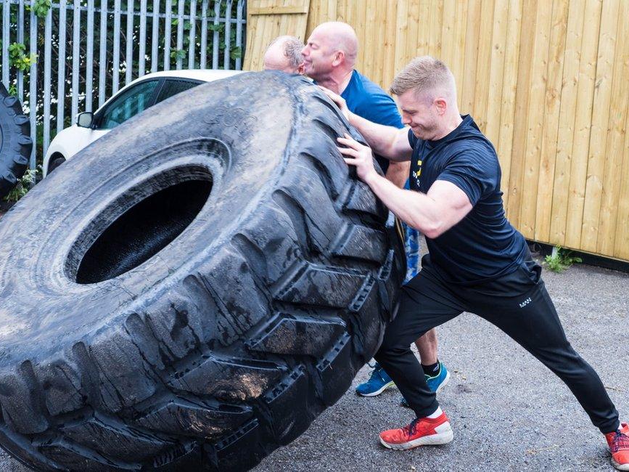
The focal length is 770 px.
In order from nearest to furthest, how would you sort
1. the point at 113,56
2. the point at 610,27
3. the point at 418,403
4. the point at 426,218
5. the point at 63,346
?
the point at 63,346 < the point at 426,218 < the point at 418,403 < the point at 610,27 < the point at 113,56

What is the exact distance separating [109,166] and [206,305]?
149 centimetres

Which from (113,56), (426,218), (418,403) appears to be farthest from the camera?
(113,56)

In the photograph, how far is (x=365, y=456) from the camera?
318 cm

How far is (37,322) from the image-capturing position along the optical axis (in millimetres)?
2499

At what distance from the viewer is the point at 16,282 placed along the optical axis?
2.87 meters

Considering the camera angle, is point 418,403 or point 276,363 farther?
point 418,403

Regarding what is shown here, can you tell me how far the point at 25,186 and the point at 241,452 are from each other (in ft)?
25.6

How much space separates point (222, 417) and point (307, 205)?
0.71 meters

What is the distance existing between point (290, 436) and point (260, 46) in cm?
801

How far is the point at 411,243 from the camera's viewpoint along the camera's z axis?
3.72 m

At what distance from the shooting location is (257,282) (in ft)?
7.62

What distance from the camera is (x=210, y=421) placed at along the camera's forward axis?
2329 millimetres

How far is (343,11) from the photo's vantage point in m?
8.69

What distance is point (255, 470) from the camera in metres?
3.00

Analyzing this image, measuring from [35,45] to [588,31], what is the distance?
20.9 feet

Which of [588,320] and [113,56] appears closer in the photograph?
[588,320]

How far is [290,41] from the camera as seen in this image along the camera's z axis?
4.35 metres

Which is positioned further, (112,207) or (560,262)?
(560,262)

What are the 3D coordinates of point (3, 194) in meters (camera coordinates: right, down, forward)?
(-3.47, -0.46, 8.58)

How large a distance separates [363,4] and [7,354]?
682cm

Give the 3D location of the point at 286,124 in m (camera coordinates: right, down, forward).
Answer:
(-0.10, -0.40, 2.78)

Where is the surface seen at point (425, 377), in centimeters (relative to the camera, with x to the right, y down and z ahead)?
(49, 63, 345)
